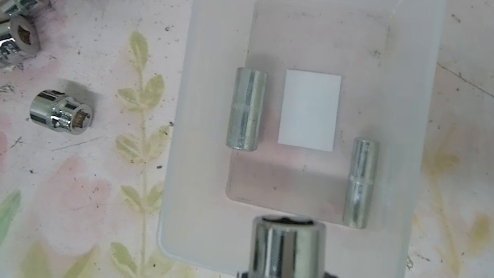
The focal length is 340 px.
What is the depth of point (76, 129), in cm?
22.8
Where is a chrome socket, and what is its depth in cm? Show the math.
Position in the image: (57, 112)
Edges: (53, 130), (68, 96)
Size in the image = √((68 − 53)² + (130 − 96)²) = 37 px
Real size ≈ 2.3 cm
Depth = focal length × real size ÷ size in the image = 340 × 2.3 ÷ 37 = 21.1 cm
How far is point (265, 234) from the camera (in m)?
0.085
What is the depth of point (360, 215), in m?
0.197
